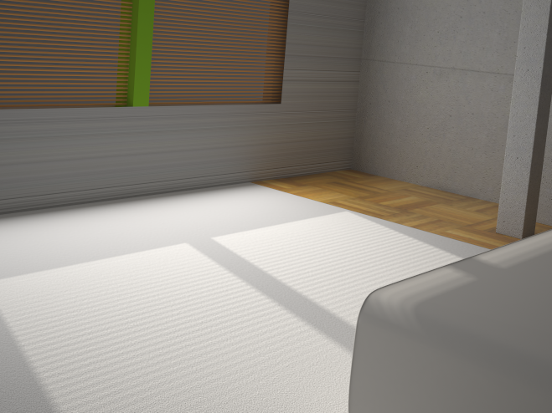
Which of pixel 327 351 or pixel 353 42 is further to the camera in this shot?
pixel 353 42

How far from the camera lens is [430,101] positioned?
654 centimetres

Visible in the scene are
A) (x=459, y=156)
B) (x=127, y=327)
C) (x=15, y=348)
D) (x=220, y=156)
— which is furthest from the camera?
(x=459, y=156)

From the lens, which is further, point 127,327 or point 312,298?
point 312,298

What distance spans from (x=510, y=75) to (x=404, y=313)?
4.35 m

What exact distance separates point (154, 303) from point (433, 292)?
1565 millimetres

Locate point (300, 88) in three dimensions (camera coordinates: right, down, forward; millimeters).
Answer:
(214, -1046, 6475)

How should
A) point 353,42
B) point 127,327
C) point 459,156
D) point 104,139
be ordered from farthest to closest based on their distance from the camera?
point 353,42, point 459,156, point 104,139, point 127,327

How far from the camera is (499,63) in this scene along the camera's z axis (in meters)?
6.04

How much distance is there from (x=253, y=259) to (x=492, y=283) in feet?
6.45

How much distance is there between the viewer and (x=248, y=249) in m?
4.40

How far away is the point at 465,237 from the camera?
503 cm

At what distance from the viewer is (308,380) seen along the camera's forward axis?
2841 millimetres

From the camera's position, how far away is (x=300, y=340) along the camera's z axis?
319cm

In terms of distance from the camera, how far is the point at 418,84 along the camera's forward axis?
260 inches

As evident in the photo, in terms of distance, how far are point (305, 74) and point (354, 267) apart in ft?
8.93

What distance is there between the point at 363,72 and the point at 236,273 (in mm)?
3624

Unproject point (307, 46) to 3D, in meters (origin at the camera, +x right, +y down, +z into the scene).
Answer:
(0.28, -1.41, 6.43)

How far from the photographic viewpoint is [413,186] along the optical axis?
21.8ft

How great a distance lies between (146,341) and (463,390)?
4.79 ft

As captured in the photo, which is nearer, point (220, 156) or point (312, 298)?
point (312, 298)

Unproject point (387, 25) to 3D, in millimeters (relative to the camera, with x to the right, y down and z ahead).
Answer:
(1041, -1691, 6757)

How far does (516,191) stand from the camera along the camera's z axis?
508 cm
